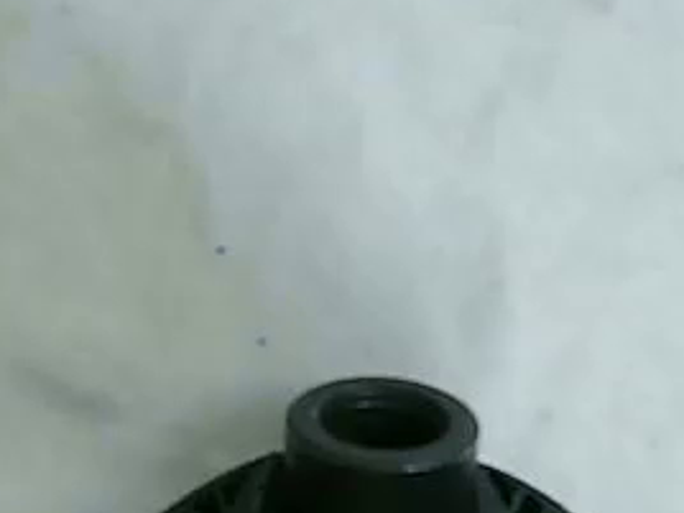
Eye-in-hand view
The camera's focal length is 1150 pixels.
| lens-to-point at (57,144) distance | 5.1 inches. |
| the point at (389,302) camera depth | 5.2 inches. |
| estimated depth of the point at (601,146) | 5.1 inches. |
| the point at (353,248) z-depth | 5.2 inches. |
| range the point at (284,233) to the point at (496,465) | 1.4 inches. |
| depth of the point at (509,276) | 5.2 inches. |
